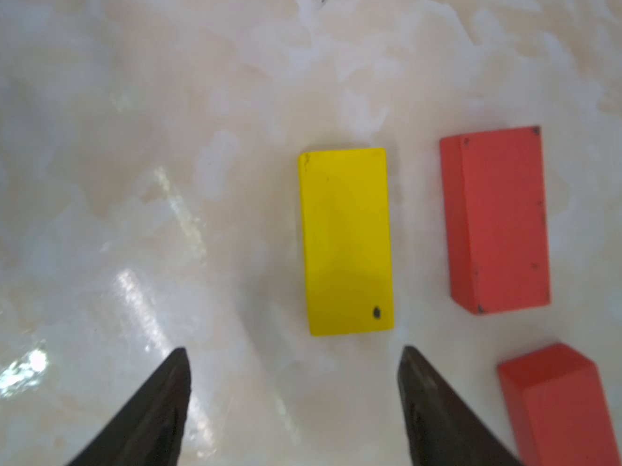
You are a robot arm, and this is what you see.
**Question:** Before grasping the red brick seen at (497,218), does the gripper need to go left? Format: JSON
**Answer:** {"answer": false}

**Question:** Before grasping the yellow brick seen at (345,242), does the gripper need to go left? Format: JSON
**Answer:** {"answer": false}

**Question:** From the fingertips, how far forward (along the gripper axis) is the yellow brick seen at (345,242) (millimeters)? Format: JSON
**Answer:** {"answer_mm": 25}

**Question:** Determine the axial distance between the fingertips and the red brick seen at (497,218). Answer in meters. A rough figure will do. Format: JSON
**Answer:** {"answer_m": 0.03}

